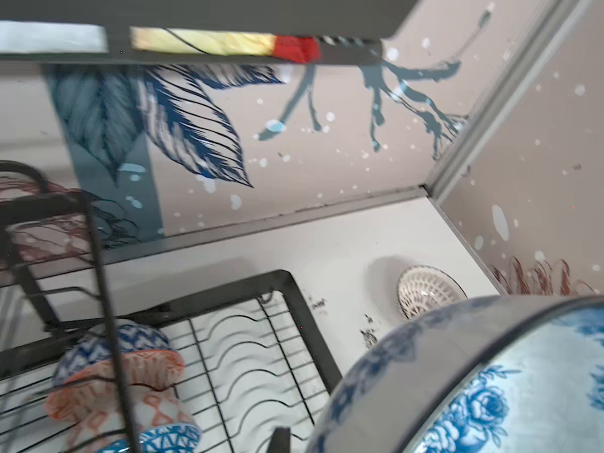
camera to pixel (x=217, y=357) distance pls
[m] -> Close to 0.399 metres.
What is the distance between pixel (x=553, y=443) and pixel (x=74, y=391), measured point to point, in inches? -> They're about 12.8 inches apart.
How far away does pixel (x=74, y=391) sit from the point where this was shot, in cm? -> I'd say 27.7 centimetres.
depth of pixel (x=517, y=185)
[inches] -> Close to 24.4 inches.
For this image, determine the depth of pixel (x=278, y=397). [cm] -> Roughly 38.8 centimetres.
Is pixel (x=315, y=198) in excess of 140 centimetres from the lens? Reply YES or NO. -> NO
